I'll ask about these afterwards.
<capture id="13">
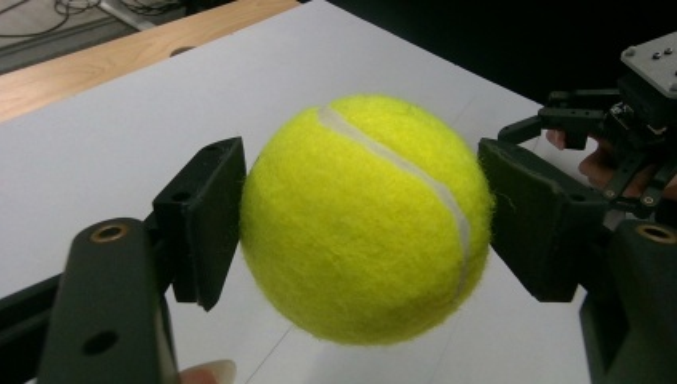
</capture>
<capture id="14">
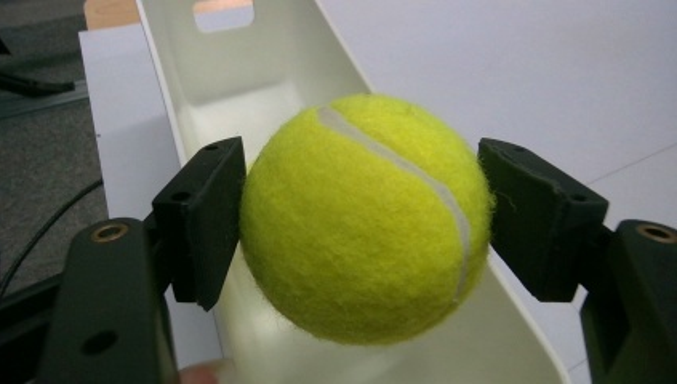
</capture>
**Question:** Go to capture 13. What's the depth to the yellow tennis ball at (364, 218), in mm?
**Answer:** The camera is 78 millimeters from the yellow tennis ball at (364, 218).

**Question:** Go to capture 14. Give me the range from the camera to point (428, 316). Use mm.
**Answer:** That's 84 millimeters.

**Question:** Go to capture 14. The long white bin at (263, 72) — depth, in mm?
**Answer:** The camera is 282 millimeters from the long white bin at (263, 72).

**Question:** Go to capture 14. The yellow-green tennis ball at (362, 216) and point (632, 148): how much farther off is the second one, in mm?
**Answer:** I'd say 223 millimeters.

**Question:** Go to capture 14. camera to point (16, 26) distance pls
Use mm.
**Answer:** Somewhere near 1318 millimeters.

